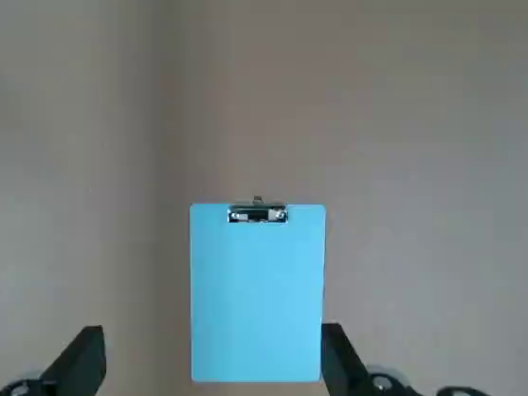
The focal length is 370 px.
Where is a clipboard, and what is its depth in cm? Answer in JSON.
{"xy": [257, 250], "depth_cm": 61.0}
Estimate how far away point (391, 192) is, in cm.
60.2
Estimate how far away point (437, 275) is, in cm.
61.4
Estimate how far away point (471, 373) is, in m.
0.626
